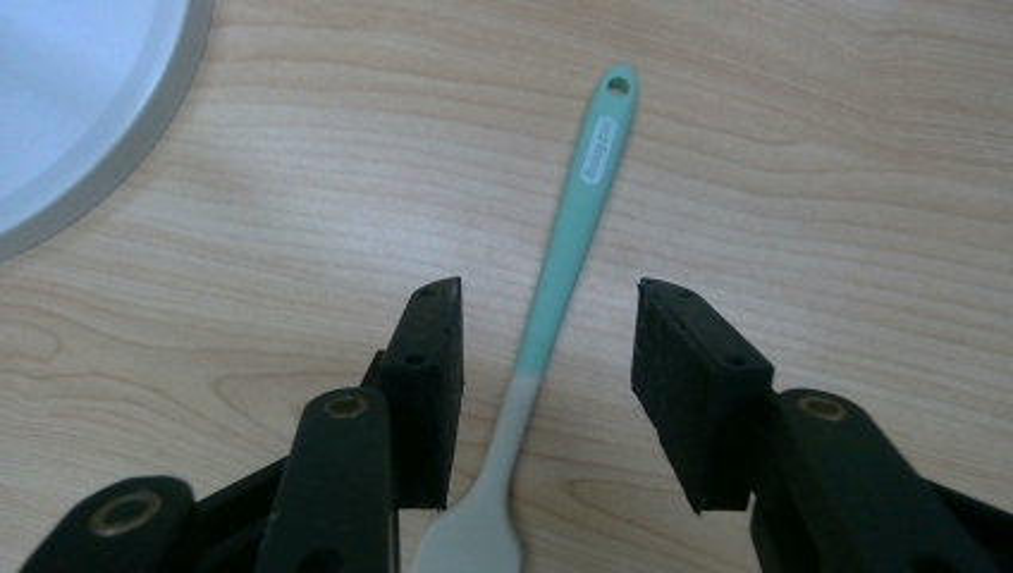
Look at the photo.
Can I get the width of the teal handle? 0.5 inches.
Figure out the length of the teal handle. 4.3 inches.
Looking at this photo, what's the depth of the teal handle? 6.9 inches.
